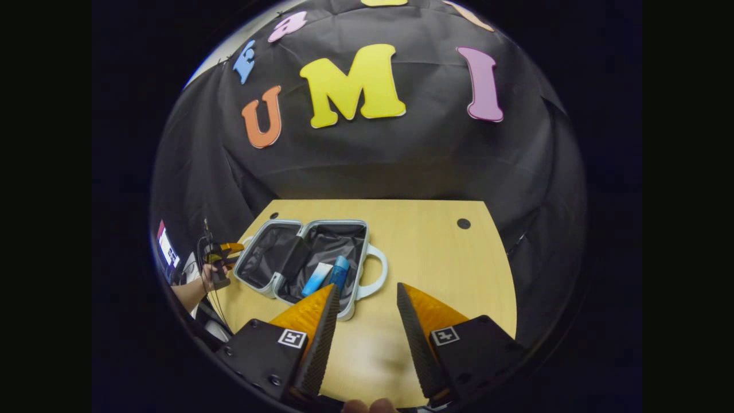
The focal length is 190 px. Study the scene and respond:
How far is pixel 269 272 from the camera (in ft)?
1.777

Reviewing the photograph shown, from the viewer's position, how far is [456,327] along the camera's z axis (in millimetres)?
76

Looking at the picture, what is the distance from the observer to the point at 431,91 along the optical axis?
460 mm

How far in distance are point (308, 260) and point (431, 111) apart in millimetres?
711

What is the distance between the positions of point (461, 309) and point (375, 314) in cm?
21.9

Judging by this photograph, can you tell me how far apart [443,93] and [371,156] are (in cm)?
39.9

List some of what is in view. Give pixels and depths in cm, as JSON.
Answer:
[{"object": "blue bottle", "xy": [339, 274], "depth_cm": 47.8}, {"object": "white-blue tube", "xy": [317, 280], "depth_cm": 48.1}, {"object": "looped handle", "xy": [375, 271], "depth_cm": 53.3}]

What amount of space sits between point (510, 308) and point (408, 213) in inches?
21.01

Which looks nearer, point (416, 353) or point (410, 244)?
point (416, 353)

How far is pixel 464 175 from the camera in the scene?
0.659m

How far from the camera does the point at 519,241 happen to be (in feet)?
2.700

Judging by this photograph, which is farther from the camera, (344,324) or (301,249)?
(301,249)

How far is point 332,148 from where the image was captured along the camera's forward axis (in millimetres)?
692

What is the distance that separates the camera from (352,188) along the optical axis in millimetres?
817

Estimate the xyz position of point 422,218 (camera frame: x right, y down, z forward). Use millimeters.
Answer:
(223, -26, 681)

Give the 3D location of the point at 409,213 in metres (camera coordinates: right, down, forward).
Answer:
(0.181, -0.050, 0.718)

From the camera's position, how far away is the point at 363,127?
0.606 meters

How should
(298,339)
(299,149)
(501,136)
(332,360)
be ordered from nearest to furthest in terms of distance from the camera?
1. (298,339)
2. (332,360)
3. (501,136)
4. (299,149)
